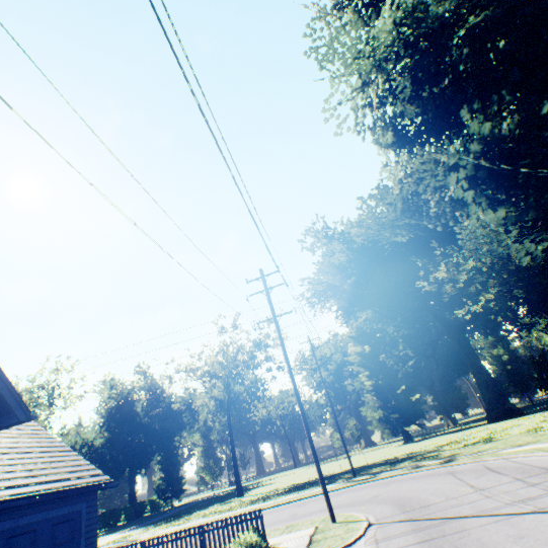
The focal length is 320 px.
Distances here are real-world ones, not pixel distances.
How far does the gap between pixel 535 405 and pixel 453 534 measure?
210 ft

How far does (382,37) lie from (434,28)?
2757mm

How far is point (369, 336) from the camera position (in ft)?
207

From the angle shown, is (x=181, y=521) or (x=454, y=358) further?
(x=454, y=358)

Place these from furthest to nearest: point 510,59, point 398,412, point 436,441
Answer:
1. point 398,412
2. point 436,441
3. point 510,59

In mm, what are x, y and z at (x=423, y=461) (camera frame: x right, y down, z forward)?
(10620, 13345, 23866)

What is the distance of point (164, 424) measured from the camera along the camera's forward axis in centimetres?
6568

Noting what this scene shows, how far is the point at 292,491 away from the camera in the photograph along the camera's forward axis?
28527 mm

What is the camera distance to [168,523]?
3155 centimetres

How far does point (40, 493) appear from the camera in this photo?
8.76 m

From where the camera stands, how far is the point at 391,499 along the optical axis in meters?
14.6

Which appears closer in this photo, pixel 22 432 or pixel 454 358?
pixel 22 432

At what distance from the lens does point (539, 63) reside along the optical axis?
17.0 meters

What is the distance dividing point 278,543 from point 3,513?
898cm

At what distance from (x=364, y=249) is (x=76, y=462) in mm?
37756

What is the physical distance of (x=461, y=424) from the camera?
6194 centimetres

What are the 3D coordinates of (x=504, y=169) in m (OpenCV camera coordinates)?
(12.02, -5.46, 17.55)

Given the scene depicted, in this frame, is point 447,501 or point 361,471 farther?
point 361,471

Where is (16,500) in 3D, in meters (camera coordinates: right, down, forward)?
(-6.48, 5.71, 7.89)

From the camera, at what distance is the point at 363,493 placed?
59.3 feet

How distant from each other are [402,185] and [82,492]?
2540cm

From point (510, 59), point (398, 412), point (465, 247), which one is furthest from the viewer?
point (398, 412)

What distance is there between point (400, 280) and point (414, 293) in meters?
5.84
